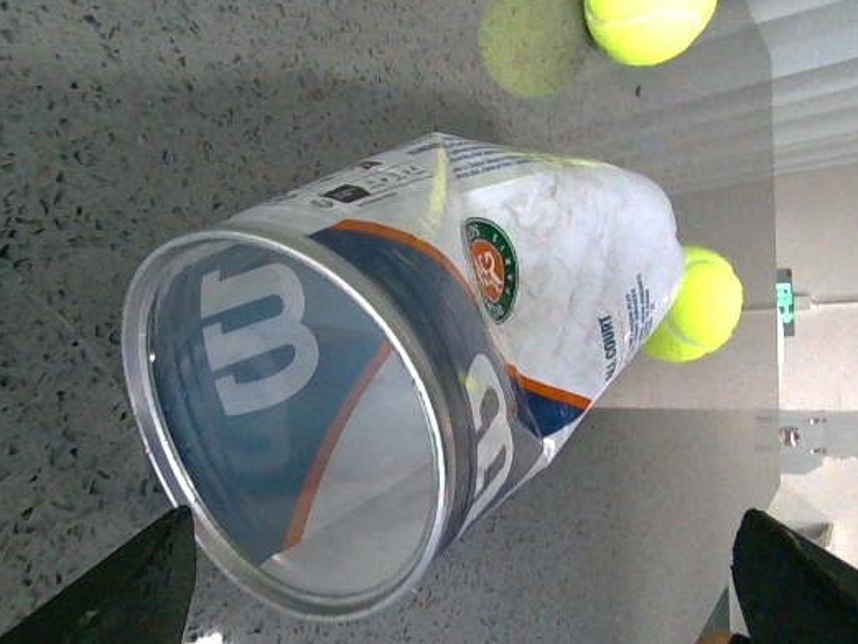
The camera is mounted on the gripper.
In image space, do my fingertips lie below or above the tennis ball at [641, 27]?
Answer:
below
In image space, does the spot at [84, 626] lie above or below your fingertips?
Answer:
below
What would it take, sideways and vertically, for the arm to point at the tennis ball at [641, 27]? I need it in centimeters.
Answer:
right 11, then up 7
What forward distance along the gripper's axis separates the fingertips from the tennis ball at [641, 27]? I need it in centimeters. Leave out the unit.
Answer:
30
